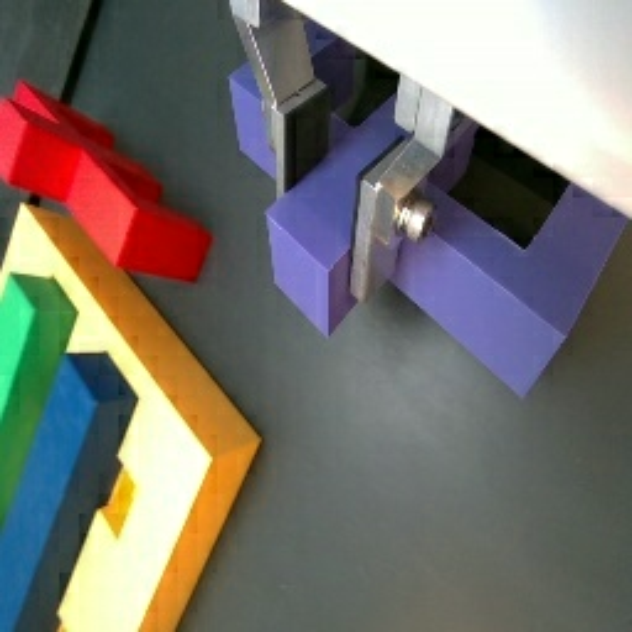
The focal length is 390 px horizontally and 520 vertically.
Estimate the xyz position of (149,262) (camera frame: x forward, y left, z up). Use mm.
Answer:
(248, 102, 27)

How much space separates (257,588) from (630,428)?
0.724ft

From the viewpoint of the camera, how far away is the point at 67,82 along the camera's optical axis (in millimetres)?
369

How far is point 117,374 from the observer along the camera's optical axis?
24.0 centimetres

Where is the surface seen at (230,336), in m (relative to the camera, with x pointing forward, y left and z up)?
(0.273, 0.055, -0.010)

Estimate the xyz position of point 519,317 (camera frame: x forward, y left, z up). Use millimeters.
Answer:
(131, -72, 0)

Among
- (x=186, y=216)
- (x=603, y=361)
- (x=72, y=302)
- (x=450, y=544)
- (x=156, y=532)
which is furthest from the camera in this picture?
(x=186, y=216)

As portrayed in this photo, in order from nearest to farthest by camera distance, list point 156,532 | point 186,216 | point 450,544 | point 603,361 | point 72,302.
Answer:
point 603,361 < point 450,544 < point 156,532 < point 72,302 < point 186,216

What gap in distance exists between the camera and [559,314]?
127mm

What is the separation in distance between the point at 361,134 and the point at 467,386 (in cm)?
11.3

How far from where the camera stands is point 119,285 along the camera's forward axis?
0.296 metres

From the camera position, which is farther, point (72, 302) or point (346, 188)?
point (72, 302)

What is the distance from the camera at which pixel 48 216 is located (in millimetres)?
308

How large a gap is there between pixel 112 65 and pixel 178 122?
9.8 cm

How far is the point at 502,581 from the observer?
194mm

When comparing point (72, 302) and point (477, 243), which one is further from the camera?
point (72, 302)

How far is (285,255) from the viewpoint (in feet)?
0.501

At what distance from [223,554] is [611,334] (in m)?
0.250

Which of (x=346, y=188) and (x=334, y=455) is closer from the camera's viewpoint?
(x=346, y=188)

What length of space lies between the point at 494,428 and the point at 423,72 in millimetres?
164

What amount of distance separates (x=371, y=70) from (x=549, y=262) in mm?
137

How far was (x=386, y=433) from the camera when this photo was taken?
22.3 cm

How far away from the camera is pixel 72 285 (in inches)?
10.57
